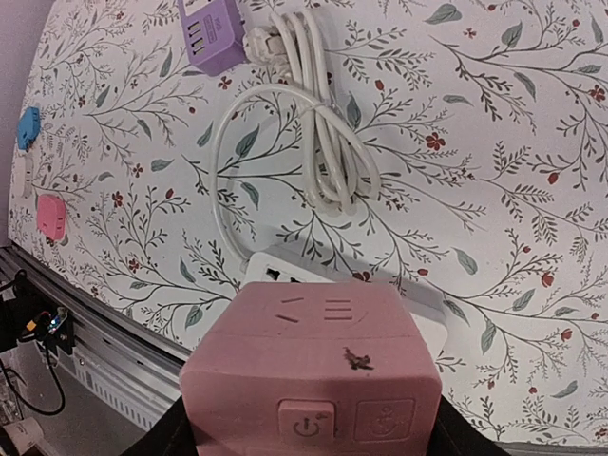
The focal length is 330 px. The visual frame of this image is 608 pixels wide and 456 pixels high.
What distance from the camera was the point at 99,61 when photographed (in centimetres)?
33.0

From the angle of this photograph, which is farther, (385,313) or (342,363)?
(385,313)

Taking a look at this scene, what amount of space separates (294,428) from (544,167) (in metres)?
0.251

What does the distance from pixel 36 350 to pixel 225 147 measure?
21.44 inches

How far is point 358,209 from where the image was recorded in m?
0.248

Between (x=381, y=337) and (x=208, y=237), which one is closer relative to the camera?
(x=381, y=337)

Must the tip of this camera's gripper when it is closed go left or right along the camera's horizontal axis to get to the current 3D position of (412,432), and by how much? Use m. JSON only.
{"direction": "right", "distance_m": 0.024}

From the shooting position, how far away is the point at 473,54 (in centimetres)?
21.1

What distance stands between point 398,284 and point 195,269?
185mm

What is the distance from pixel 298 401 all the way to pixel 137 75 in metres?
0.375

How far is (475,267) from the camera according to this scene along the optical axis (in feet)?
0.735

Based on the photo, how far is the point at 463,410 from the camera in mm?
230

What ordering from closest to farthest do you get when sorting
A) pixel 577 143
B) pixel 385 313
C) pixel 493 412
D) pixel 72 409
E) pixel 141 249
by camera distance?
pixel 385 313
pixel 577 143
pixel 493 412
pixel 141 249
pixel 72 409

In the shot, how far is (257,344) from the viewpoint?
0.240 ft

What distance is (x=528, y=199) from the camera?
20.8 centimetres

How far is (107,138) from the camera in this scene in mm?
326

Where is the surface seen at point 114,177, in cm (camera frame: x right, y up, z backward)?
(-21.8, 5.6, -32.4)

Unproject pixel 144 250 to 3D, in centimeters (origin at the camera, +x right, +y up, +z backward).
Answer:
(-17.0, -2.6, -31.5)

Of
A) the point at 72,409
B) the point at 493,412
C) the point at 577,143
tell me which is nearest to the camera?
the point at 577,143

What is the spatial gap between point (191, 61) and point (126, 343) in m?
0.327

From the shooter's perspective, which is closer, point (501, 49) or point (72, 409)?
point (501, 49)

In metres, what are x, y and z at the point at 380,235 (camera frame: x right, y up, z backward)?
(0.057, -0.007, -0.244)

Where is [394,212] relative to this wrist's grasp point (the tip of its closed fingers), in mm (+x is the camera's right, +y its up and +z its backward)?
(66, 63, -147)

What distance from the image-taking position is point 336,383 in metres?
0.060

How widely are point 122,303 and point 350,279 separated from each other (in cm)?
26.8

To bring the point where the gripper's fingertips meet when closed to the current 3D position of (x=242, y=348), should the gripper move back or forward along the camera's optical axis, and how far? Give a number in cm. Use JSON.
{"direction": "back", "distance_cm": 2.2}

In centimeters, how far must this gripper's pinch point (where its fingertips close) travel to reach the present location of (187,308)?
24.3
